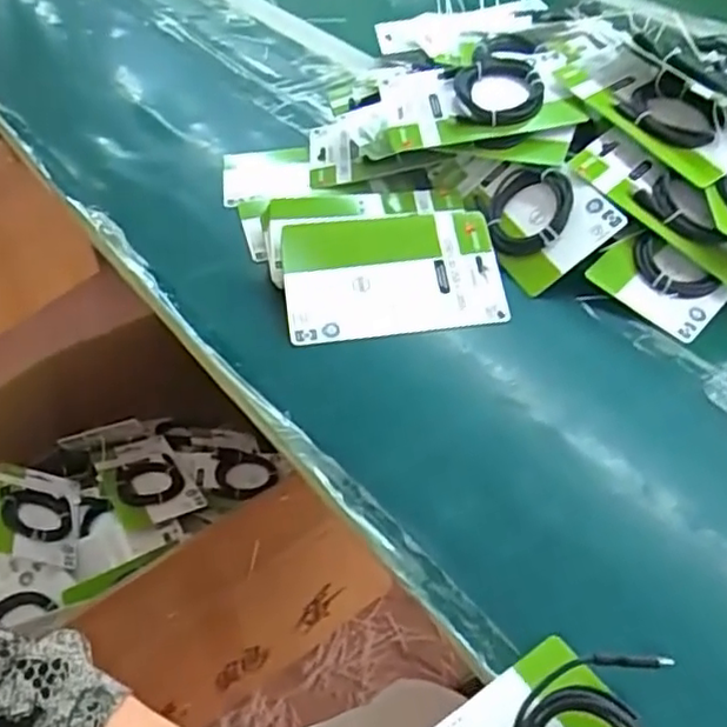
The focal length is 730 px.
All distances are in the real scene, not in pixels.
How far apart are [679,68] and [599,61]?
0.275 feet

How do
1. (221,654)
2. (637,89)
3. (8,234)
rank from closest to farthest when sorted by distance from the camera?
(637,89)
(221,654)
(8,234)

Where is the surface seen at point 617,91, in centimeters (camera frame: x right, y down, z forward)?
(24.0, -25.8, 68.9)

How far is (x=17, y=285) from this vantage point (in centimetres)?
168.2

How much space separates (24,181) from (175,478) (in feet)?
2.992

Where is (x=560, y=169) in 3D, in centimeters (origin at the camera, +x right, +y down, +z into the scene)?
(17.8, -17.5, 65.6)

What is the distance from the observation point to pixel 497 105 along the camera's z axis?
2.288 feet

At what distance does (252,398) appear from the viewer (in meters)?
0.529

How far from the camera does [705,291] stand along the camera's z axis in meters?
0.611

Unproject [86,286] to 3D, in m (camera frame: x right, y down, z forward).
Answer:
(-0.714, -0.198, 1.872)

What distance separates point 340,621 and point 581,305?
0.738 m

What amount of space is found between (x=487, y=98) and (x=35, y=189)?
1.171m

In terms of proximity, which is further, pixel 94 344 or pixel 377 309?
pixel 94 344

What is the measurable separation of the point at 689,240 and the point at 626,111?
13.4 cm

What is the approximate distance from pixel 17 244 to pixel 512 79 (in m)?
1.288

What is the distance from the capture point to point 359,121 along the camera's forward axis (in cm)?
79.8

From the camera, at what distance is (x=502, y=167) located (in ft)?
2.273

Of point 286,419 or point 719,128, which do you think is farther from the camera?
point 719,128

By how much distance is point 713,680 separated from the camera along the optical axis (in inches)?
15.86

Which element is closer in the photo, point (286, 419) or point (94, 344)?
point (286, 419)

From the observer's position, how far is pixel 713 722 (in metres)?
0.387

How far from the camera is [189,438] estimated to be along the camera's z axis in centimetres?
106.0

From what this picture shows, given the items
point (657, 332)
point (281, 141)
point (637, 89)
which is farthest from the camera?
point (281, 141)
